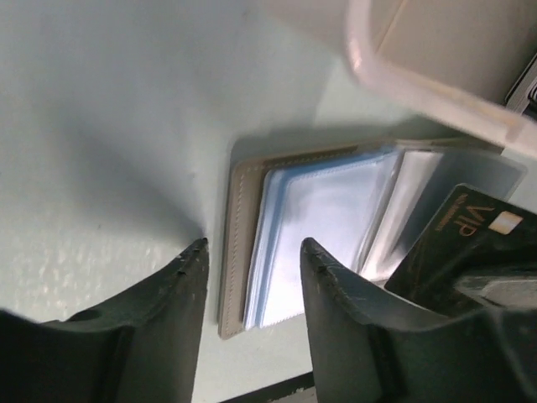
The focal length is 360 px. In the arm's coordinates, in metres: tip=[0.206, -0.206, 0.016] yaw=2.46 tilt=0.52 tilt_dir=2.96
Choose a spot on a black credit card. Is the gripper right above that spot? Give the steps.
Black credit card: at (479, 226)
Where the gripper would land: (242, 235)
Gap right in the image: about 0.107 m
Gap up in the image: about -0.008 m, ignoring height (the point only appears above the landing spot because of the viewpoint)
Image right, in the arm's axes = (cos(yaw), sin(yaw)) = (cos(2.46), sin(2.46)) = (-0.777, 0.630)
Image up, in the arm's axes = (-sin(yaw), cos(yaw)) = (-0.630, -0.777)
Move = gap right * image right + gap up * image up = 0.107 * (-0.777, 0.630) + (-0.008) * (-0.630, -0.777) = (-0.078, 0.074) m
Goal = tip + move = (0.206, -0.206) + (-0.078, 0.074) = (0.128, -0.132) m
Length of the move = sqrt((-0.078)^2 + 0.074^2) = 0.108 m
Lined up (within 0.02 m)? 0.108 >= 0.02, so no
